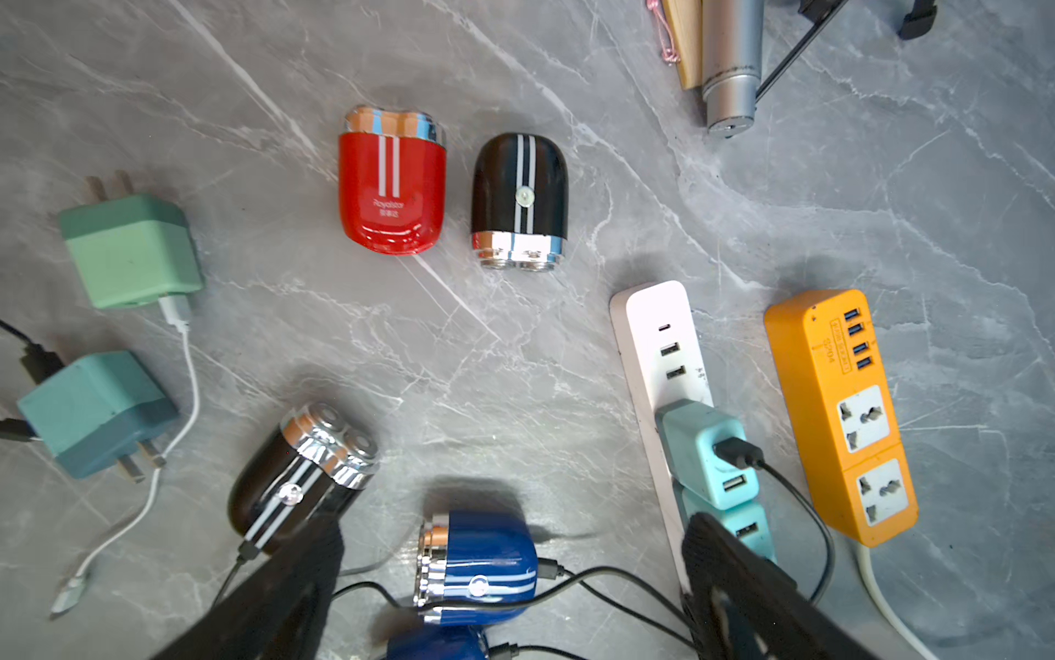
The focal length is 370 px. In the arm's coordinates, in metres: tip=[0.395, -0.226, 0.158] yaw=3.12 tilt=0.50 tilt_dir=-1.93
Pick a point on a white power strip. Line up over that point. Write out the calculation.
White power strip: at (650, 310)
Where the gripper would land: (477, 409)
Offset right in the picture ≈ 0.101 m
Offset up in the picture ≈ 0.057 m
Picture right, in the arm's axes = (cos(yaw), sin(yaw)) = (cos(3.12), sin(3.12)) = (-1.000, 0.022)
Picture up, in the arm's axes = (-sin(yaw), cos(yaw)) = (-0.022, -1.000)
Move = offset right × picture right + offset up × picture up = 0.101 × (-1.000, 0.022) + 0.057 × (-0.022, -1.000) = (-0.102, -0.055) m
New position = tip + move = (0.395, -0.226) + (-0.102, -0.055) = (0.293, -0.281) m
Length of the move = √((-0.102)² + (-0.055)²) = 0.116 m
Lined up before the move (within 0.02 m)? 0.116 ≥ 0.02, so no
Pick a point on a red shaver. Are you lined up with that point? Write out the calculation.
Red shaver: at (393, 152)
Where the gripper would land: (477, 409)
Offset right in the picture ≈ -0.045 m
Offset up in the picture ≈ 0.133 m
Picture right, in the arm's axes = (cos(yaw), sin(yaw)) = (cos(3.12), sin(3.12)) = (-1.000, 0.022)
Picture up, in the arm's axes = (-sin(yaw), cos(yaw)) = (-0.022, -1.000)
Move = offset right × picture right + offset up × picture up = -0.045 × (-1.000, 0.022) + 0.133 × (-0.022, -1.000) = (0.042, -0.134) m
New position = tip + move = (0.395, -0.226) + (0.042, -0.134) = (0.437, -0.360) m
Length of the move = √(0.042² + (-0.134)²) = 0.140 m
Lined up (within 0.02 m)? 0.140 ≥ 0.02, so no
